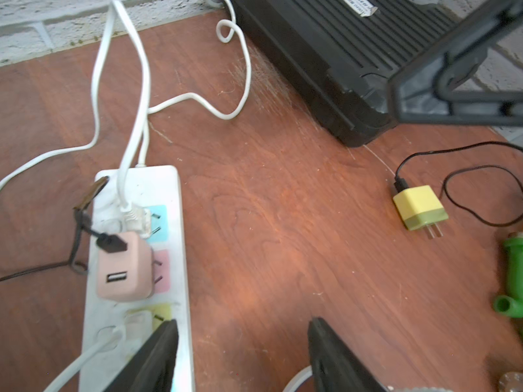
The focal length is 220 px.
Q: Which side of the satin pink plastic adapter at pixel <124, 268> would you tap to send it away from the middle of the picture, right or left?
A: Right.
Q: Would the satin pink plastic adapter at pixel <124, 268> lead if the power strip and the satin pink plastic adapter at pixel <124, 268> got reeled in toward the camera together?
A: Yes.
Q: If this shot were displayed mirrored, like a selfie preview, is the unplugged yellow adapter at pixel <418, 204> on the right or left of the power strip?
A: Left.
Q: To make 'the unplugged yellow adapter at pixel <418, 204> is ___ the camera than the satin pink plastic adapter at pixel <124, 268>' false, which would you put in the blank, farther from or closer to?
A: Closer to.
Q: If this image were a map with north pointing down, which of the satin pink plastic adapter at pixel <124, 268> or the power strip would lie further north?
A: The satin pink plastic adapter.
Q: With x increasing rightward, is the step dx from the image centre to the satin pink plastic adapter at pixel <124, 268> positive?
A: No.
